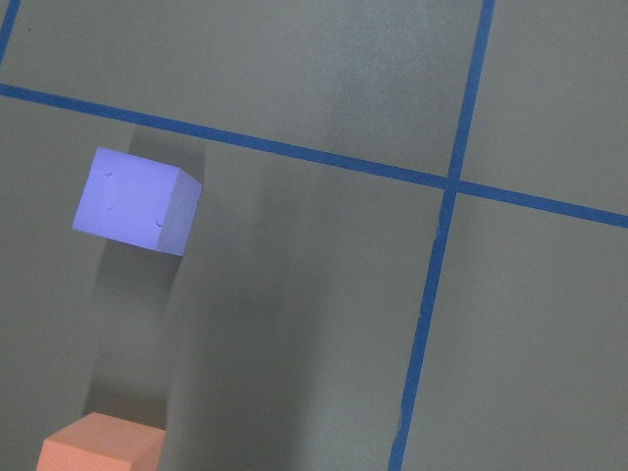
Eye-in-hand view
camera range to the spot at pixel x=583, y=313:
35.6 centimetres.
range to the spot at pixel x=70, y=303:
36.8 centimetres.
real distance the spot at pixel x=583, y=313 to the spot at pixel x=70, y=303:
40.9 centimetres.
lens-to-spot at pixel x=336, y=149 distance:
37.6 centimetres.
distance camera to the spot at pixel x=595, y=136:
37.1 centimetres.
depth reading for the spot at pixel x=211, y=167:
37.7 centimetres.
camera-to-spot at pixel x=78, y=59 distance:
39.0 centimetres.
